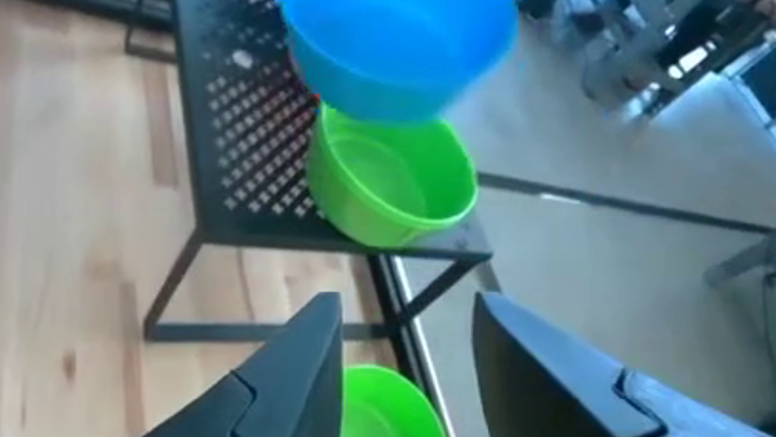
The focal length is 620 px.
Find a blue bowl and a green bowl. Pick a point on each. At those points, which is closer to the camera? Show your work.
Blue bowl: at (401, 29), depth: about 35.2 cm
Green bowl: at (389, 168), depth: about 45.9 cm
Depths: 35.2 < 45.9
Answer: blue bowl
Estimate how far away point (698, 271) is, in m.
2.86
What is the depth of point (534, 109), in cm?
299.8
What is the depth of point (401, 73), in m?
0.34
